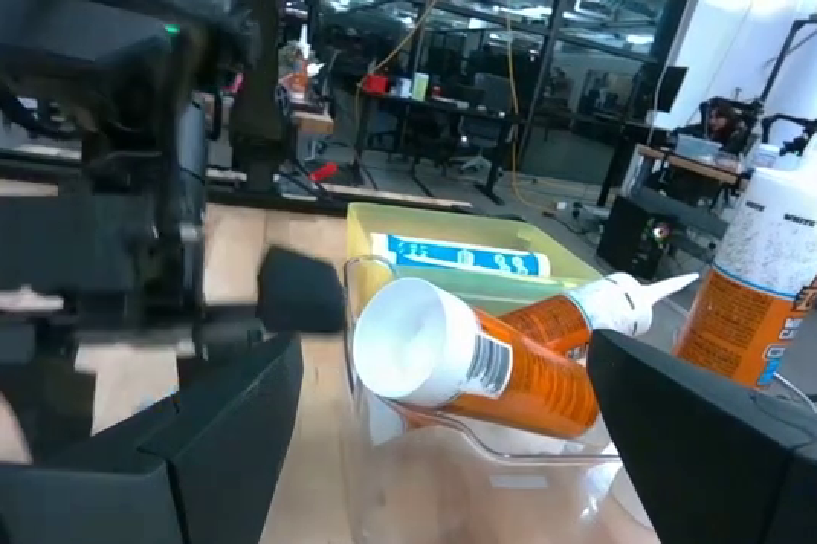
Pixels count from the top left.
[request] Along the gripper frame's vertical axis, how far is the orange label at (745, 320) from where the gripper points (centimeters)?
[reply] Move the gripper 5.6 centimeters down.
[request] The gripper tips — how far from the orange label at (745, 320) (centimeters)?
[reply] The orange label at (745, 320) is 21.2 centimeters away.
